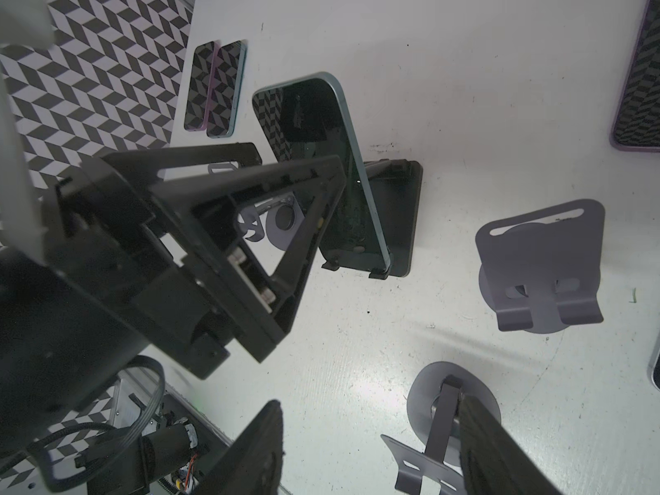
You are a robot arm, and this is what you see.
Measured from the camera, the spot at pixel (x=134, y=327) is 91 mm away.
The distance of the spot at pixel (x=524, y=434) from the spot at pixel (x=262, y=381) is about 314 mm.
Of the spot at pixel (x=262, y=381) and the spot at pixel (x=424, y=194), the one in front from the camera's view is the spot at pixel (x=424, y=194).
